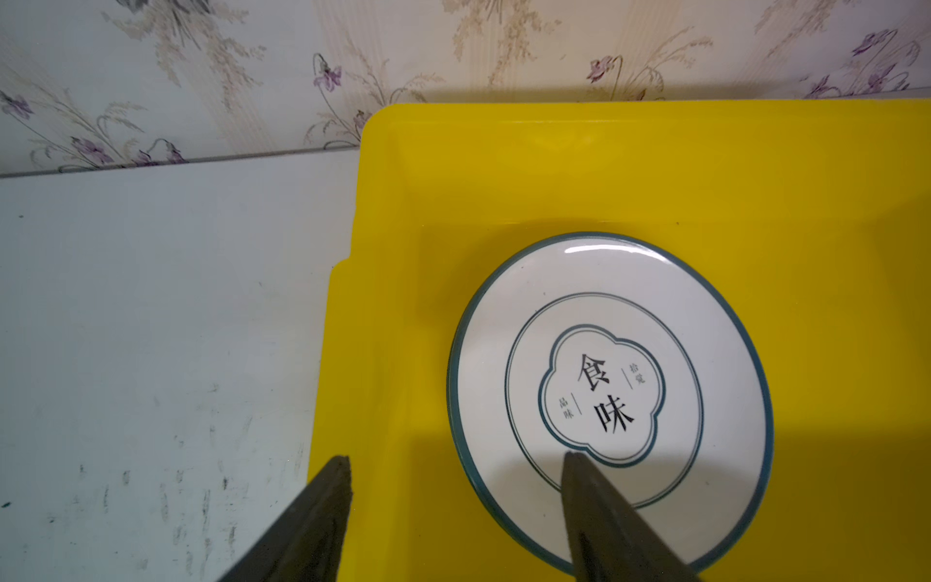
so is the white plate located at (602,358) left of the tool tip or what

No

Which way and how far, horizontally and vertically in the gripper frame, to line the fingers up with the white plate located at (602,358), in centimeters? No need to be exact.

9 to the right; 4 down

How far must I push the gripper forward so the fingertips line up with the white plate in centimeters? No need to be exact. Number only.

10

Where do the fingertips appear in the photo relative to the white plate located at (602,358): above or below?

Below

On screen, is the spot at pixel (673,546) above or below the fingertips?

Below

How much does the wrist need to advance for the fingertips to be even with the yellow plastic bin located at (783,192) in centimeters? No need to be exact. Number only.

15

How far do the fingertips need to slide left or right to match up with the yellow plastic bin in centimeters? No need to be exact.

22 to the right

